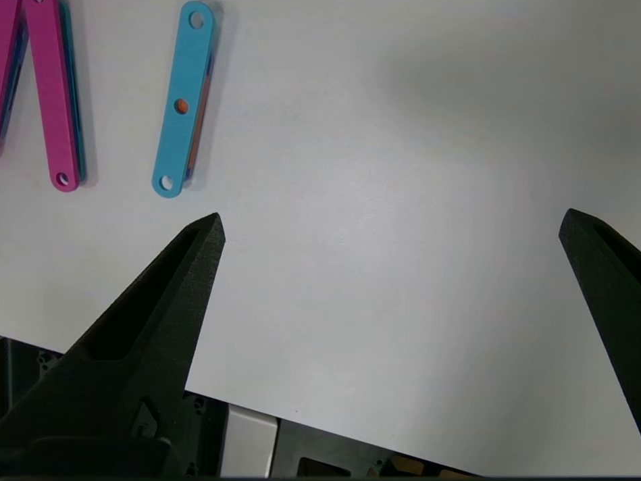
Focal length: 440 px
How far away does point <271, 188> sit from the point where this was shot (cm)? 29.3 centimetres
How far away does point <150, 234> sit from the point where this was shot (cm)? 32.7 centimetres
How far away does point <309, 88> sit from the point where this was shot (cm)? 26.6 centimetres
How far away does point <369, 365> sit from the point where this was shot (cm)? 31.8 centimetres
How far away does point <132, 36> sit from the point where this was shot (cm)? 28.3 centimetres
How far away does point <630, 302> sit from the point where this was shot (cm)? 8.9 centimetres
